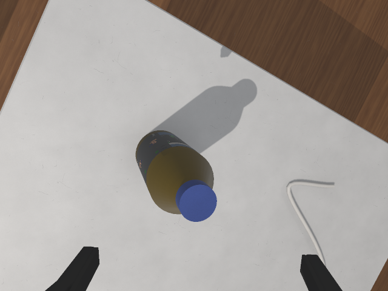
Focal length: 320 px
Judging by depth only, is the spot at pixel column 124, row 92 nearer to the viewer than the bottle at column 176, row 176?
No

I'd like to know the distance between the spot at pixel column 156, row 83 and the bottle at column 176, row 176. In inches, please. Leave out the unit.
6.4

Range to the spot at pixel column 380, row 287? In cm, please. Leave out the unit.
158.7

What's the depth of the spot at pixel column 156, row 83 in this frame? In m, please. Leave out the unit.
0.387

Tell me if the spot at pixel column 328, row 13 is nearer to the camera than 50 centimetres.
No

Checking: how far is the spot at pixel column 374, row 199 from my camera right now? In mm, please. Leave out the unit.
518

